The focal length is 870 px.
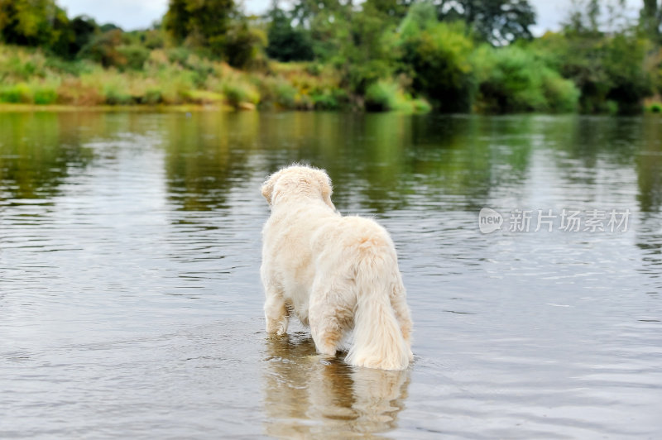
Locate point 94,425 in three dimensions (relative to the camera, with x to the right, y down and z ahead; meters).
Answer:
(-1.49, 1.30, 5.45)

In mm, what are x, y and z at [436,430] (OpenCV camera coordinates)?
(666, 1330, 5465)

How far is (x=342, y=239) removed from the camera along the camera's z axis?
6.52 metres

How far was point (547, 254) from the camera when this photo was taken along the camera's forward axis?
1184 cm

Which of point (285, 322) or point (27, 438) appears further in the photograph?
point (285, 322)

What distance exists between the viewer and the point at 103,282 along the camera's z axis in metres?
9.71

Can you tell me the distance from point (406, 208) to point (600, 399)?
9.84 meters

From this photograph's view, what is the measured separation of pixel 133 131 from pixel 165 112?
20103 mm

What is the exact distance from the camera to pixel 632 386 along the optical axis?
6.43 m

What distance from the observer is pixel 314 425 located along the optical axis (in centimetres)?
545

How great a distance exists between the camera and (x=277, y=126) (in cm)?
4391

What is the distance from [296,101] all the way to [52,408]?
66.8 meters

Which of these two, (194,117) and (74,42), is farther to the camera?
(74,42)

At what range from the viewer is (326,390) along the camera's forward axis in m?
6.12

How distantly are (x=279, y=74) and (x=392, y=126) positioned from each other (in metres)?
28.7

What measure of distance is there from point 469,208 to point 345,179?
15.8 feet

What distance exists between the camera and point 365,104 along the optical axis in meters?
79.8

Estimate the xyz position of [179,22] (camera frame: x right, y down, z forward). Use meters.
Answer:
(-13.15, -17.09, 74.94)

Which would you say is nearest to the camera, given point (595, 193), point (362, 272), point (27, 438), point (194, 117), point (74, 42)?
point (27, 438)

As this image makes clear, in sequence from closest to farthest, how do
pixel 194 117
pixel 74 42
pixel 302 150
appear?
pixel 302 150 < pixel 194 117 < pixel 74 42

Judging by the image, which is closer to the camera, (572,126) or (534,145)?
(534,145)

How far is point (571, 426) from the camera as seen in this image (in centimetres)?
560

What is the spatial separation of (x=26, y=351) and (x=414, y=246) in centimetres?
638
